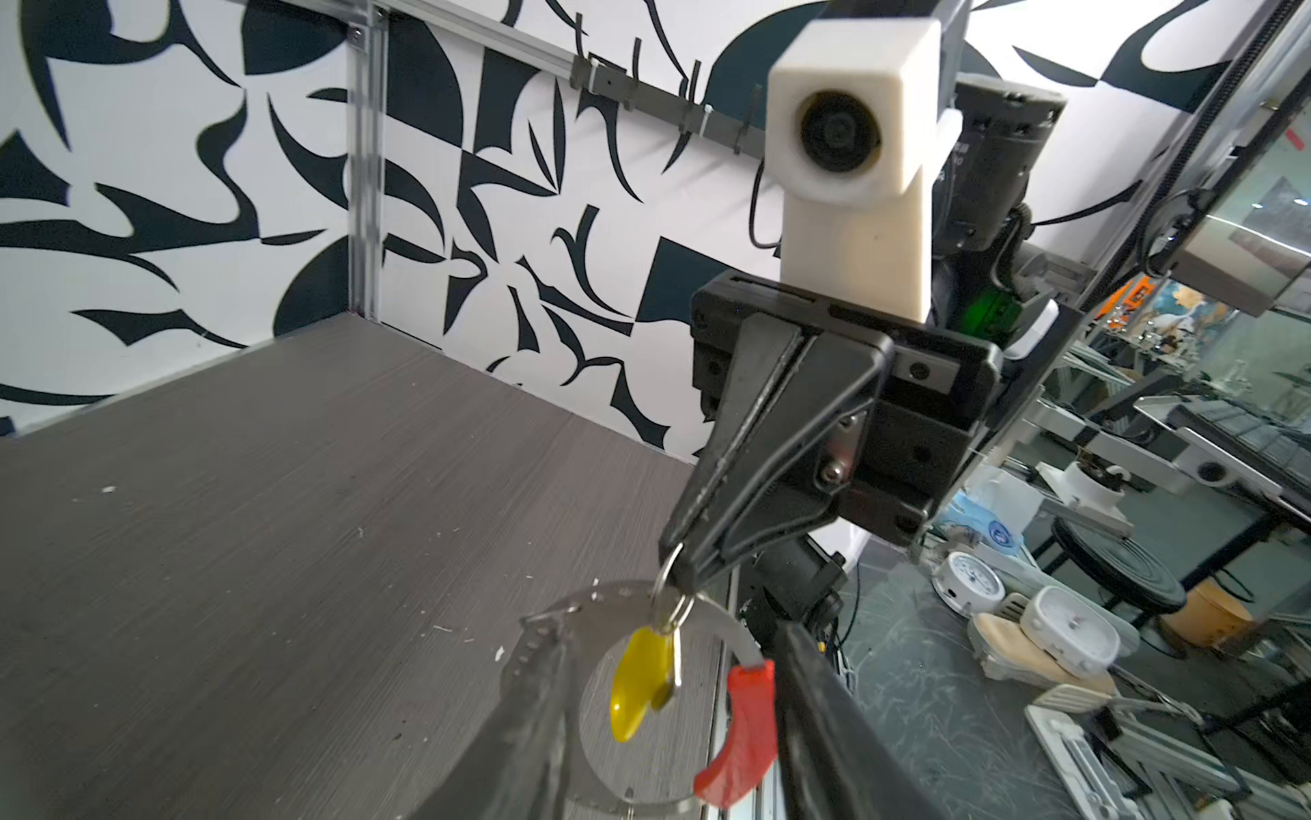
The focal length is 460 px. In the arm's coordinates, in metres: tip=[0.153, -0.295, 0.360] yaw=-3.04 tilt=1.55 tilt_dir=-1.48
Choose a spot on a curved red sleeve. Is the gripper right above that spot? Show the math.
Curved red sleeve: pixel (738, 732)
Spot straight below the gripper: below the picture
Error right in the picture: about 0.019 m
Error up in the picture: about -0.005 m, ignoring height (the point only appears above the landing spot because of the viewpoint)
Picture right, in the arm's axes = (cos(yaw), sin(yaw)) = (cos(-3.04), sin(-3.04)) = (-0.995, -0.101)
Picture up, in the arm's axes = (-sin(yaw), cos(yaw)) = (0.101, -0.995)
Move = error right * picture right + error up * picture up = 0.019 * (-0.995, -0.101) + (-0.005) * (0.101, -0.995) = (-0.019, 0.003) m
Target = tip + move = (0.153, -0.295) + (-0.019, 0.003) = (0.134, -0.292) m
Length of the move = sqrt((-0.019)^2 + 0.003^2) = 0.019 m
Lined up (within 0.02 m)? 0.019 < 0.02, so yes
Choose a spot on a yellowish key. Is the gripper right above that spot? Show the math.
Yellowish key: pixel (642, 682)
Spot straight below the gripper: below the picture
Error right in the picture: about 0.001 m
Error up in the picture: about 0.010 m
Picture right, in the arm's axes = (cos(yaw), sin(yaw)) = (cos(-3.04), sin(-3.04)) = (-0.995, -0.101)
Picture up, in the arm's axes = (-sin(yaw), cos(yaw)) = (0.101, -0.995)
Move = error right * picture right + error up * picture up = 0.001 * (-0.995, -0.101) + 0.010 * (0.101, -0.995) = (0.000, -0.010) m
Target = tip + move = (0.153, -0.295) + (0.000, -0.010) = (0.153, -0.305) m
Length of the move = sqrt(0.000^2 + (-0.010)^2) = 0.010 m
Lined up (within 0.02 m)? 0.010 < 0.02, so yes
